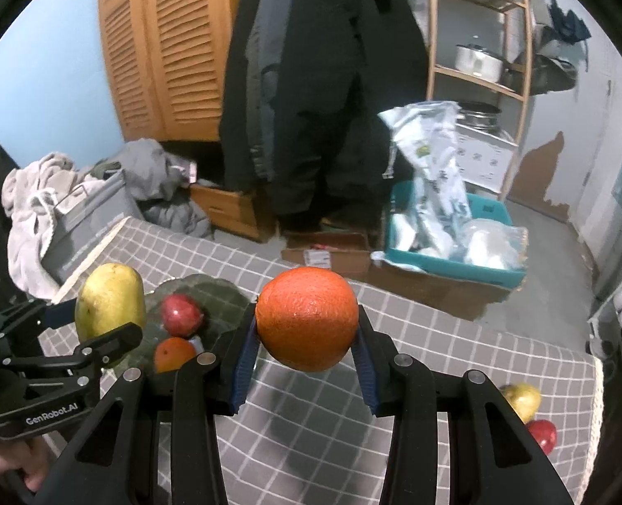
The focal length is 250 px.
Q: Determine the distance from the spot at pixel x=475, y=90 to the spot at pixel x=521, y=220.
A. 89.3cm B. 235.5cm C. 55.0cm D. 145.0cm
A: A
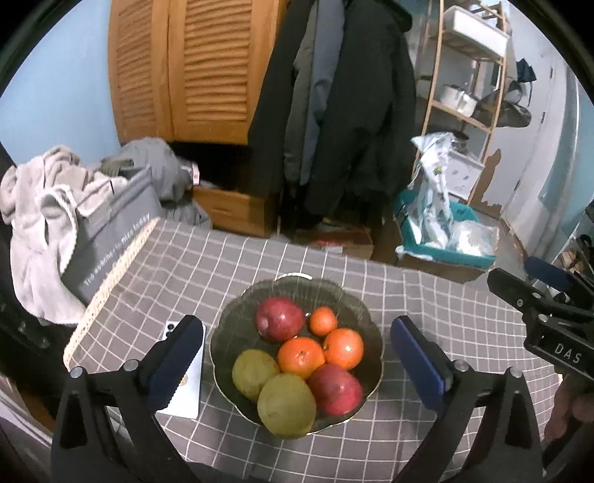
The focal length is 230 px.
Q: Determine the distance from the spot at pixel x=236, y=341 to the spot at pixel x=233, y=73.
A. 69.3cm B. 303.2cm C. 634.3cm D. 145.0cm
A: A
